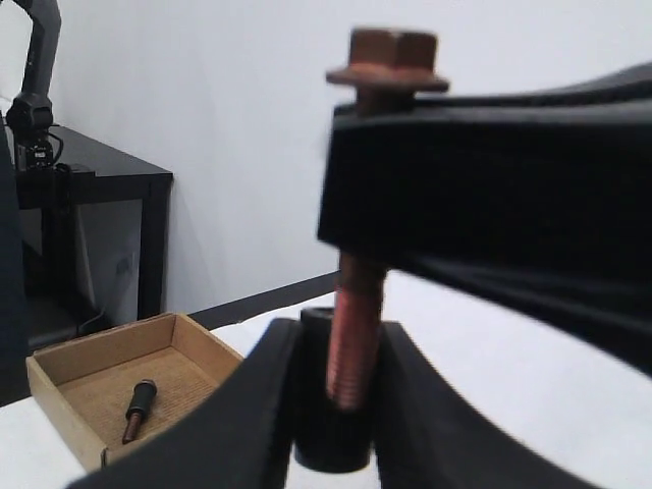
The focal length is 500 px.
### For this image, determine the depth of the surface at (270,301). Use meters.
0.714 metres.

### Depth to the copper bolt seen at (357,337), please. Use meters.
0.095 metres.

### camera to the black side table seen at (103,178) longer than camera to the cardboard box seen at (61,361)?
Yep.

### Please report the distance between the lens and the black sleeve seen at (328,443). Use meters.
0.104 metres.

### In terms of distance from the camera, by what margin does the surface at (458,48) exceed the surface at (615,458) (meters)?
0.317 metres.

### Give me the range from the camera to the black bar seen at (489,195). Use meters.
0.075 metres.

